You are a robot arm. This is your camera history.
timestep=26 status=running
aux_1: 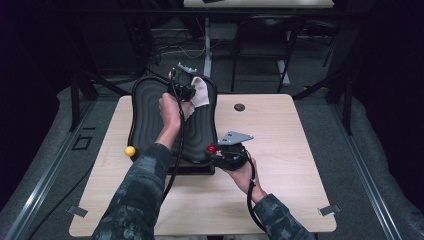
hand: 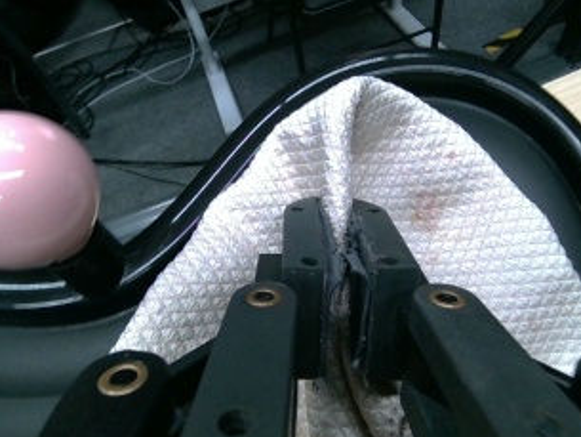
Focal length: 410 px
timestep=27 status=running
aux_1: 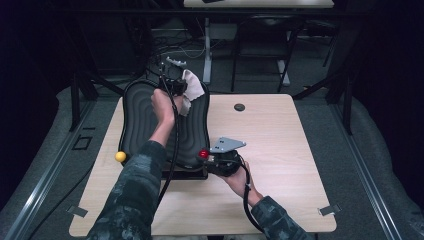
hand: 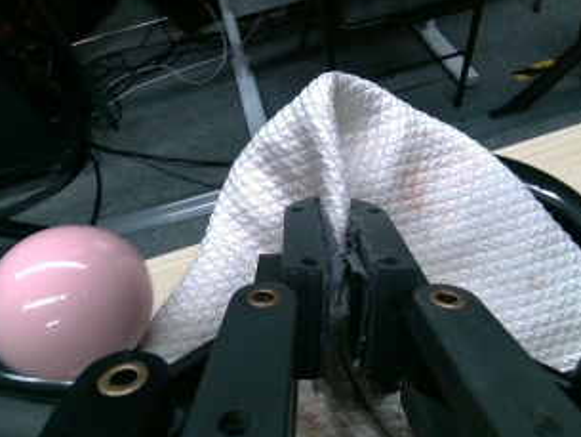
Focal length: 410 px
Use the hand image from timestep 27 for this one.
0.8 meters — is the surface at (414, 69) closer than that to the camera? Nope
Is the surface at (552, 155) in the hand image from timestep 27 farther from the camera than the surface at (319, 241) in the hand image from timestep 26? Yep
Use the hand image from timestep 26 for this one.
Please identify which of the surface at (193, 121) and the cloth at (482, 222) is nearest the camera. cloth at (482, 222)
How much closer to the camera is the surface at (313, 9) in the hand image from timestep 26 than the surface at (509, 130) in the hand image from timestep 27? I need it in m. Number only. 0.22
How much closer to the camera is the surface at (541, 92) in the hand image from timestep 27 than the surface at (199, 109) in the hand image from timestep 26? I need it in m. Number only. 0.29
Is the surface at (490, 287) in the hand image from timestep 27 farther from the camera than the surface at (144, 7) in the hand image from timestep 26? Nope
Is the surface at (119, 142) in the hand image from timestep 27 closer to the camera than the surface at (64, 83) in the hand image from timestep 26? Yep
